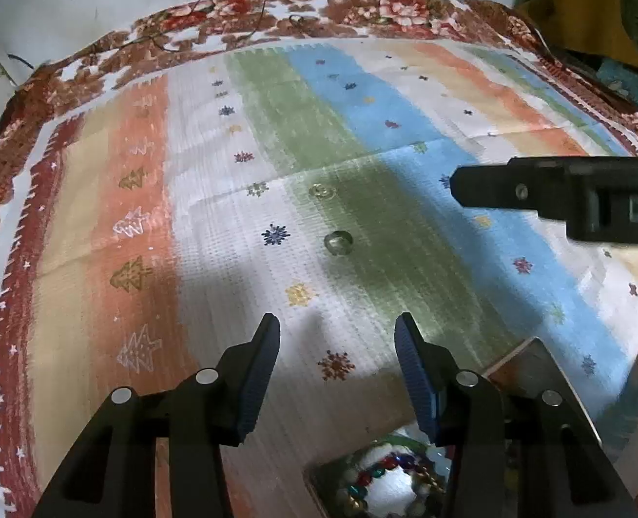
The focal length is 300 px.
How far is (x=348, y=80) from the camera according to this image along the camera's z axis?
41.6 centimetres

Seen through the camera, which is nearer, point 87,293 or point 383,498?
point 383,498

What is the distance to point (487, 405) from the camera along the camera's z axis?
6.3 centimetres

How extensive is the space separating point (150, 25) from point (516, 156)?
3.234ft

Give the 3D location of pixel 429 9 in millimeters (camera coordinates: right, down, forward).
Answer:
(343, -806, 667)

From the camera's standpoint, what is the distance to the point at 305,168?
0.966ft

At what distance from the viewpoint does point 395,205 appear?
270mm

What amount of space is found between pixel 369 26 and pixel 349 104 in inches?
19.90

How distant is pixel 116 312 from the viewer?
0.202 meters

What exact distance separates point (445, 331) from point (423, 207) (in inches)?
4.82

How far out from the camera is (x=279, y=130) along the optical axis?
33.4 centimetres

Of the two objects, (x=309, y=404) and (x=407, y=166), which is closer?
(x=309, y=404)

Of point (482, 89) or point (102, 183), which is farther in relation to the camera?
point (482, 89)

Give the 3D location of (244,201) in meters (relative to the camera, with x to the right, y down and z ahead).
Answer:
(-0.069, -0.052, 0.268)

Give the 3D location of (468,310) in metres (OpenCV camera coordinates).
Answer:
(0.116, 0.041, 0.212)

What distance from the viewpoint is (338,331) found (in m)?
0.204

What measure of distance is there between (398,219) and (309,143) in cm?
13.8

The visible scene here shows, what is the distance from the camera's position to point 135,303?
0.679 feet

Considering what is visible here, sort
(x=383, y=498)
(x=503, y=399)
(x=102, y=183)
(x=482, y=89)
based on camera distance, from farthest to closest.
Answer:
(x=482, y=89) > (x=102, y=183) > (x=383, y=498) > (x=503, y=399)

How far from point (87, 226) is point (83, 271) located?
2.34 inches

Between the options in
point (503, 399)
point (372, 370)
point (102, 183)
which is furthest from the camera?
point (102, 183)

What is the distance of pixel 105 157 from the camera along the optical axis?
0.312 meters

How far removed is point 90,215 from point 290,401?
0.933 feet
